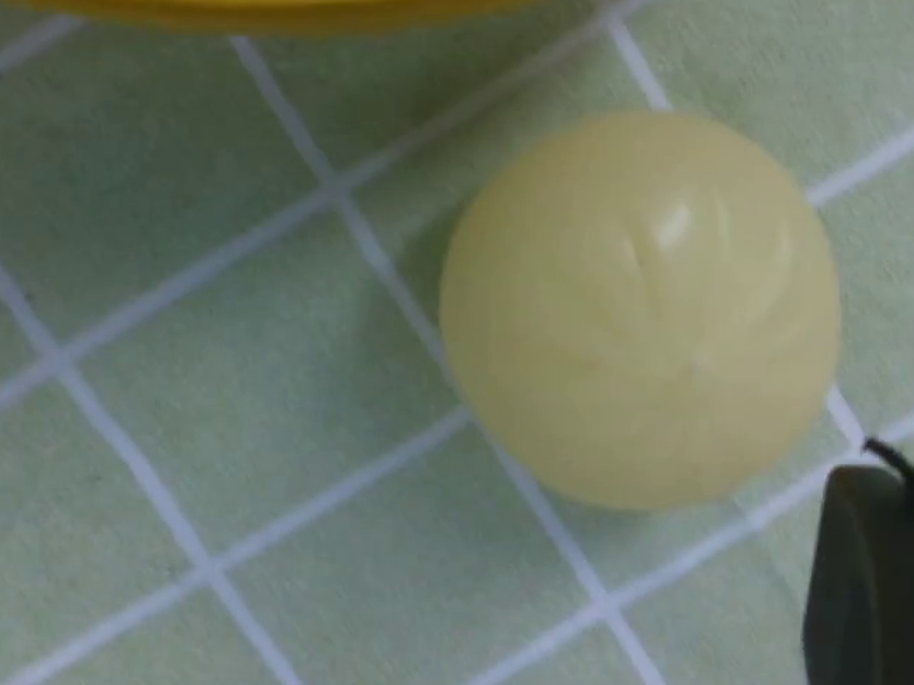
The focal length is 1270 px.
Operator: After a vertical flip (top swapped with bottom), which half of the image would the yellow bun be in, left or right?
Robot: right
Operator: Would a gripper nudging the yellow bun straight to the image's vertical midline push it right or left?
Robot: left
